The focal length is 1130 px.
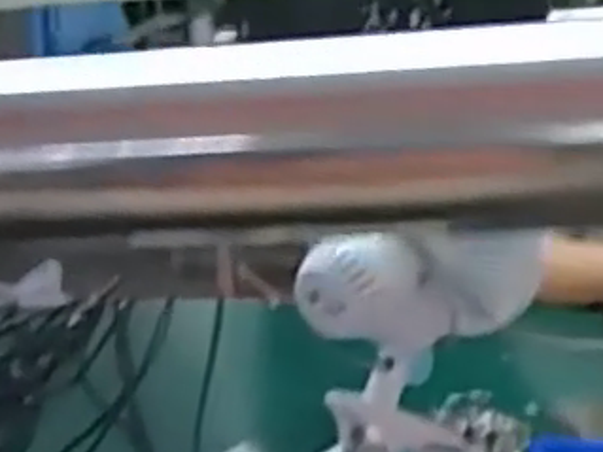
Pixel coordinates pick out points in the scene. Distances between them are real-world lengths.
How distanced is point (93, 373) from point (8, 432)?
0.14m

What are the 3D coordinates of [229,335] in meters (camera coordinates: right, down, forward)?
(-0.126, 0.190, 1.979)

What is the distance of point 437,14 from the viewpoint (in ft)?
5.82

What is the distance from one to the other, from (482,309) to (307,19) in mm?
950

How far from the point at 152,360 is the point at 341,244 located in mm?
441

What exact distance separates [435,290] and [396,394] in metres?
0.11

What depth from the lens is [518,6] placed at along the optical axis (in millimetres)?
1790

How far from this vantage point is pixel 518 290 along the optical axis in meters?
0.94

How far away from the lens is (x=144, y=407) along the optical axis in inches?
45.16

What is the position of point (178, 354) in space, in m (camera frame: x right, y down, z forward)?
(-0.136, 0.141, 1.252)

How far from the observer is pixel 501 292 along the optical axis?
0.94 metres

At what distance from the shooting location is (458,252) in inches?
36.02

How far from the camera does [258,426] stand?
1.98 m

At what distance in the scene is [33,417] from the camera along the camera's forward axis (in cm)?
113.2

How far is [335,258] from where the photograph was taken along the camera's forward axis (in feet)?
2.90

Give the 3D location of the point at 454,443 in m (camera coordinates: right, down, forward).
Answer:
(0.129, 0.184, 0.997)
